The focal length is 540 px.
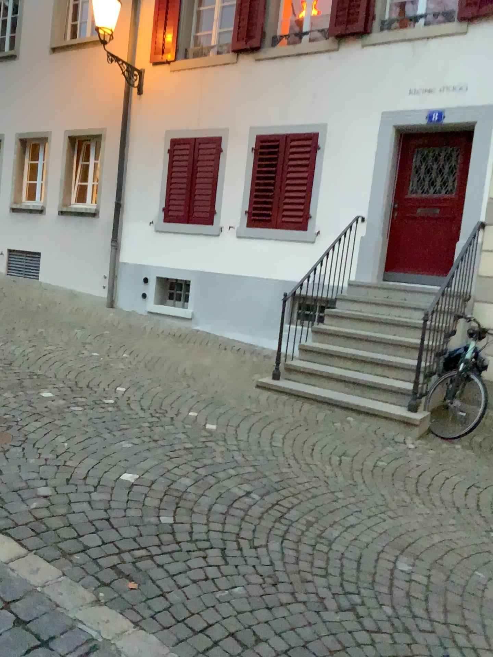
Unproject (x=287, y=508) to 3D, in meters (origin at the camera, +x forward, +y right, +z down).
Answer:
(3.17, 0.24, 1.09)

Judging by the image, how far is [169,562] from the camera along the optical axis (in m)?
2.46

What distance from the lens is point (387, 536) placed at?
9.97 feet

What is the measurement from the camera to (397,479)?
3891 millimetres

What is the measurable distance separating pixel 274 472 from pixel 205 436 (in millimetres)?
704

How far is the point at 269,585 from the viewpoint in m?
2.42

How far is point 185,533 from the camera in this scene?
271 cm

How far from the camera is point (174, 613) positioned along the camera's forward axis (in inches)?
84.1

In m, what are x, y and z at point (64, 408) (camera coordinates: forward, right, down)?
(4.20, -1.40, 0.67)

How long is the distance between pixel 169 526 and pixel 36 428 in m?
1.44

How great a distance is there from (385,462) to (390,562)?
148cm

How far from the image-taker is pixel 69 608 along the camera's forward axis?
2043 millimetres

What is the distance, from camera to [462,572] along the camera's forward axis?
2.80 metres

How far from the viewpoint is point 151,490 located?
3.11m

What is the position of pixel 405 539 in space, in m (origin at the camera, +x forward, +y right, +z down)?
(3.04, 0.89, 1.22)
